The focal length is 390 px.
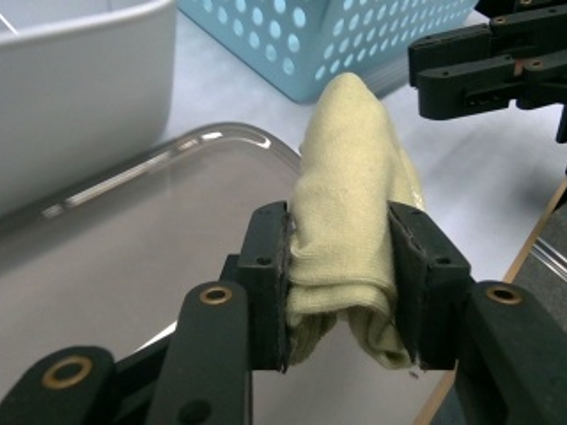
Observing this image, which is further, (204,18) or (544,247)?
(544,247)

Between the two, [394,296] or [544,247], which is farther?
[544,247]

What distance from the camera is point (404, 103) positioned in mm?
278

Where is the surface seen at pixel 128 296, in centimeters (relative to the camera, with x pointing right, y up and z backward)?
(-6.1, -3.3, -15.3)

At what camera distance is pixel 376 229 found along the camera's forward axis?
0.263 feet

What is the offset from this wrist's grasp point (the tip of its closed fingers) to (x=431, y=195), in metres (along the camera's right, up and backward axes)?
(0.075, 0.018, -0.114)

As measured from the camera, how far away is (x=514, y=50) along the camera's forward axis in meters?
0.18

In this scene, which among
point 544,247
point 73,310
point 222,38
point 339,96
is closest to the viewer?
point 339,96

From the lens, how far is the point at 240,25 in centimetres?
24.3

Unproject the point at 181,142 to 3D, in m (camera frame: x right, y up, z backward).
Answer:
(-0.053, 0.036, -0.202)

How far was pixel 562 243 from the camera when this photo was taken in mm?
1155

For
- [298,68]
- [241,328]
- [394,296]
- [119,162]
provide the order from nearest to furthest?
1. [241,328]
2. [394,296]
3. [119,162]
4. [298,68]

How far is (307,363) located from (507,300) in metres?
0.11

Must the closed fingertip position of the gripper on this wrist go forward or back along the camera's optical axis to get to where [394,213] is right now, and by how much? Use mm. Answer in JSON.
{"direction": "back", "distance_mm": 27}

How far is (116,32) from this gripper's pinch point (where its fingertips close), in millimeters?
99

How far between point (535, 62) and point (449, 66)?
0.04 m

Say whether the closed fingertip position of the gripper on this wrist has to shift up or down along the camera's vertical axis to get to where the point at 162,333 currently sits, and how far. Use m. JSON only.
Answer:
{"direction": "down", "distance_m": 0.039}

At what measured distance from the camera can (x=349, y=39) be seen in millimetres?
233

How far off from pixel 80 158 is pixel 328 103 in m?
0.11

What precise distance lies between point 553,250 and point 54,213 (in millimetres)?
1334

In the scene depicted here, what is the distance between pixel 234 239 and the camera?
0.587 feet

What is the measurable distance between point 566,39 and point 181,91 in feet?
0.67

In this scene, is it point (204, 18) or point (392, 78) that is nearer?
point (204, 18)

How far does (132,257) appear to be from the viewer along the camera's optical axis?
6.41 inches

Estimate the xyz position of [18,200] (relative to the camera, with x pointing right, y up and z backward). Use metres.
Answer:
(-0.105, 0.005, -0.155)

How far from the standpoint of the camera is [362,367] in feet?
0.52
